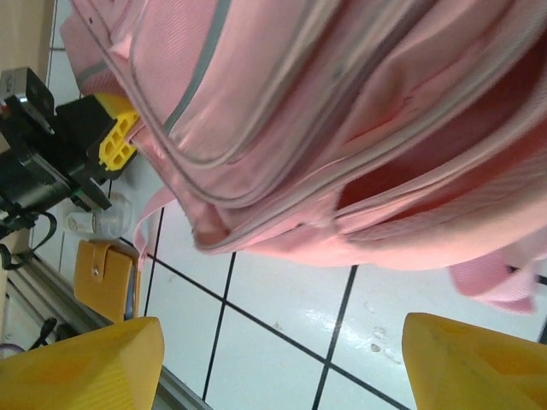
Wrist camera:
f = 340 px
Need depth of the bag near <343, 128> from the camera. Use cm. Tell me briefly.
From where the picture was taken, the bag near <343, 128> is about 13.4 cm away.
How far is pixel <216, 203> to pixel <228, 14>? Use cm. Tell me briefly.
A string stretched from pixel <216, 203> to pixel <228, 14> would measure 10.3 cm.
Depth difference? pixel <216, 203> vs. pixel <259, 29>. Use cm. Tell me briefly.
Along the optical axis, pixel <216, 203> is offset behind pixel <259, 29> by 5.7 cm.
